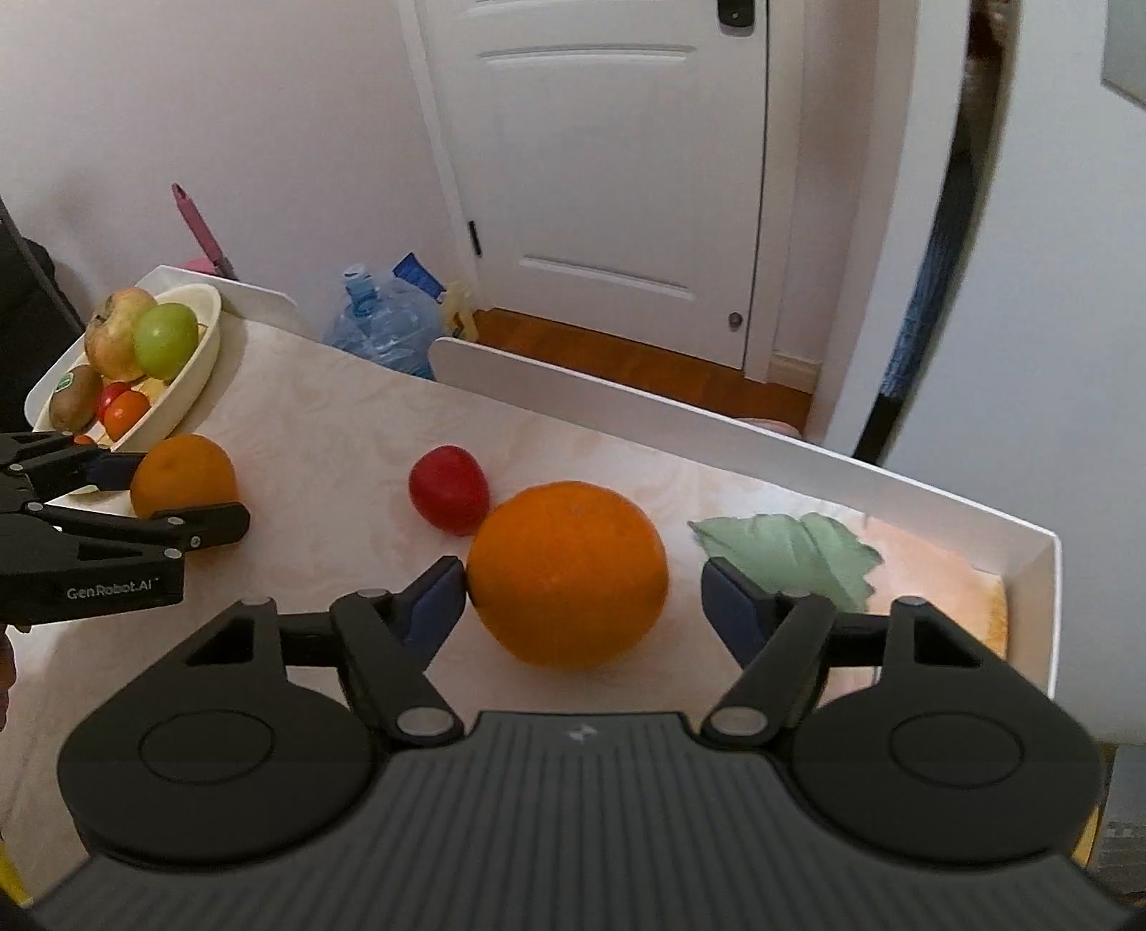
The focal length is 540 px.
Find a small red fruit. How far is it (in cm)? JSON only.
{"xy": [448, 480], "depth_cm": 19.2}
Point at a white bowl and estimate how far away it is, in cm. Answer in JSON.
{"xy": [177, 399], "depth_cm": 24.6}
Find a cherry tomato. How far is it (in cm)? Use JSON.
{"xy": [125, 412], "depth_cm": 23.5}
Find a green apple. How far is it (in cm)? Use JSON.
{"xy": [165, 331], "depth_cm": 26.0}
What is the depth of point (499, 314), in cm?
153.8
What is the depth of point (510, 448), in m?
0.22
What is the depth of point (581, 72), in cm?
87.2
